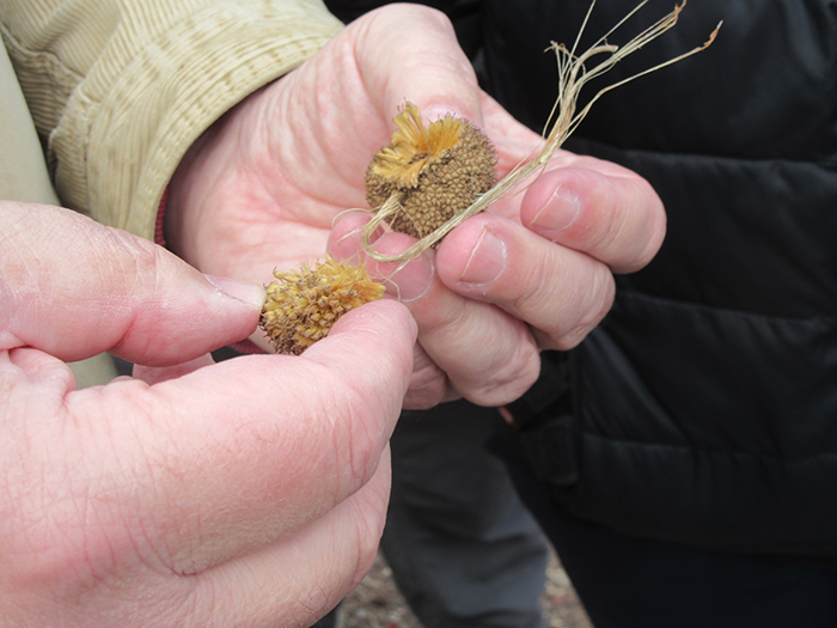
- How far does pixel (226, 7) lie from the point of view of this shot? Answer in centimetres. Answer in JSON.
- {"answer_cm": 17.6}
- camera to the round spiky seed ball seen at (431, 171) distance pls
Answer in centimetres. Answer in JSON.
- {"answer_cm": 15.0}
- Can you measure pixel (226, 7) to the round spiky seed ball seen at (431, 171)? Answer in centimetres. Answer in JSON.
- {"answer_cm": 6.8}
